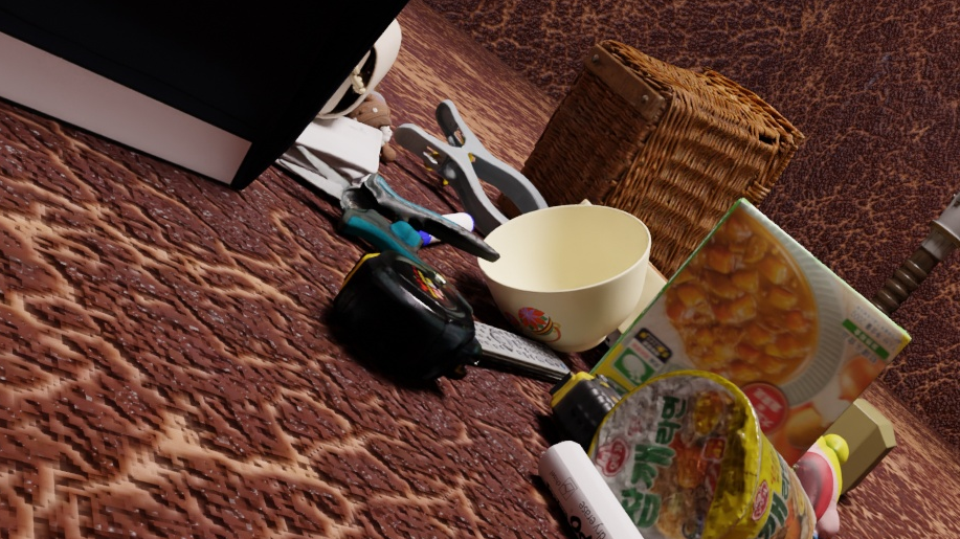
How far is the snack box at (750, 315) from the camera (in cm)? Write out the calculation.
Edges: (773, 221), (628, 390)
Physical size ≈ 13.8 cm
Apparent size = √((773 − 628)² + (390 − 221)²) = 223 px
Focal length ≈ 960 px
Distance from the camera = focal length × physical size / apparent size = 960 × 13.8 / 223 = 59.4 cm
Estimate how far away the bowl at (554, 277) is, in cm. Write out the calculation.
Edges: (478, 264), (650, 265)
Physical size ≈ 12.0 cm
Apparent size = √((650 − 478)² + (265 − 264)²) = 172 px
Distance from the camera = focal length × physical size / apparent size = 960 × 12.0 / 172 = 67.0 cm
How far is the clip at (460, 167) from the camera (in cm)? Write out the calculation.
Edges: (440, 102), (539, 209)
Physical size ≈ 13.1 cm
Apparent size = √((539 − 440)² + (209 − 102)²) = 146 px
Distance from the camera = focal length × physical size / apparent size = 960 × 13.1 / 146 = 86.1 cm
